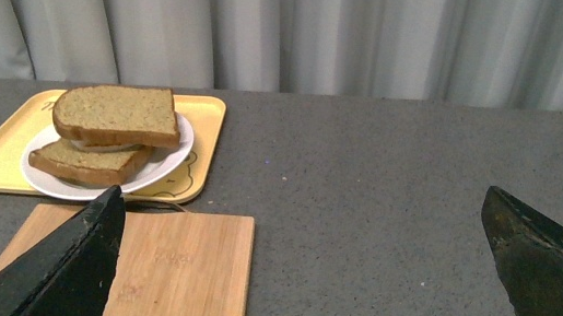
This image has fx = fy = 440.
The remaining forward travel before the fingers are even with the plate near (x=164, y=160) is 33.7cm.
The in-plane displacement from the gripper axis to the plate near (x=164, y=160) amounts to 12.1cm to the left and 25.3cm down.
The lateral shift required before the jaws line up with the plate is 12.1cm to the left.
